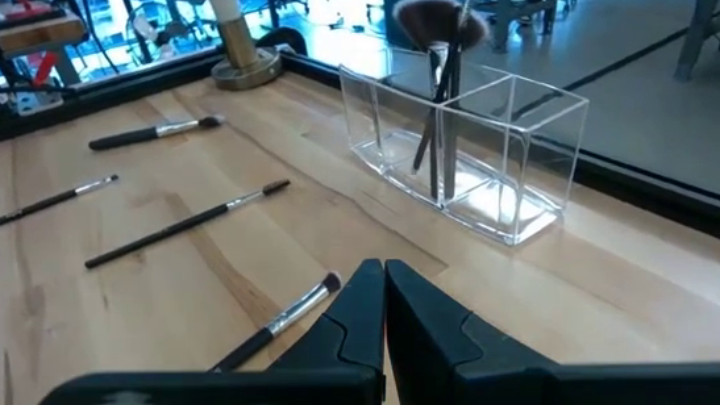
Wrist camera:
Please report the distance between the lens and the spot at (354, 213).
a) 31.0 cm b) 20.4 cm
a)

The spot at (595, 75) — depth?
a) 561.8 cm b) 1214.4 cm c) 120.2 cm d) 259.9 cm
d)

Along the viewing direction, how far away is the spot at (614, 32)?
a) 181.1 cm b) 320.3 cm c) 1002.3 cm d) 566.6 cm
b)

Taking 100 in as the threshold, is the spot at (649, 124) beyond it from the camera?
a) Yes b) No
b)

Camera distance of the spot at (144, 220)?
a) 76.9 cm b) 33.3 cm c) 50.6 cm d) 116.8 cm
b)

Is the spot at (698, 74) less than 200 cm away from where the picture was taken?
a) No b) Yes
a)

